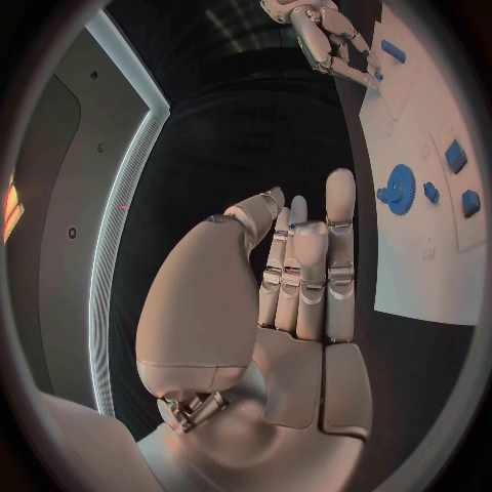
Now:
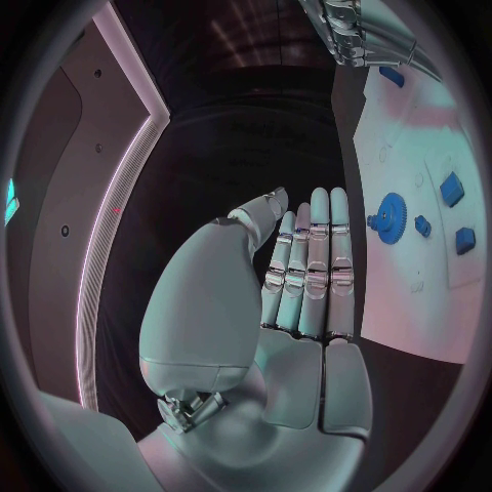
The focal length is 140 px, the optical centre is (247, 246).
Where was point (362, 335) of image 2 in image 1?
[375, 309]
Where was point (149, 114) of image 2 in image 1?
[148, 108]
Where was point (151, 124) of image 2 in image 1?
[151, 118]
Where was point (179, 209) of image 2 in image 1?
[186, 199]
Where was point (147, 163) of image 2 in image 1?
[150, 157]
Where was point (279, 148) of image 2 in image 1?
[283, 130]
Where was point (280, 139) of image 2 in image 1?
[284, 122]
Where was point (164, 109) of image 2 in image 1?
[163, 102]
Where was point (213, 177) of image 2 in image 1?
[218, 165]
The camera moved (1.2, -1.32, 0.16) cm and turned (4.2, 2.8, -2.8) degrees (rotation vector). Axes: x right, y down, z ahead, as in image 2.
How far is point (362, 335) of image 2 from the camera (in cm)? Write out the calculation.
In image 1: (375, 309)
Lens distortion: too large to triangulate
Depth ≈ 17.6 cm
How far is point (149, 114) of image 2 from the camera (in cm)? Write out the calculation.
In image 1: (148, 108)
Lens distortion: too large to triangulate
Depth ≈ 107.2 cm
